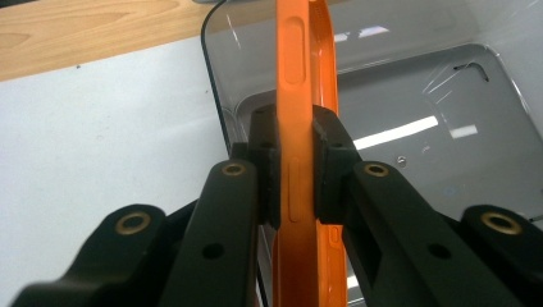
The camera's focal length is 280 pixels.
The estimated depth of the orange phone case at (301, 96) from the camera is 10.0 cm.
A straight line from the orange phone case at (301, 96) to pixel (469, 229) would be 6.3 cm long.
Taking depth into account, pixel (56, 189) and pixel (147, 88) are 10.1 cm apart.
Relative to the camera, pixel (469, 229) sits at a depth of 6.3 cm.
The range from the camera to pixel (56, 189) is 20.3 cm.
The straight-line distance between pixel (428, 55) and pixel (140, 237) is 25.2 cm.
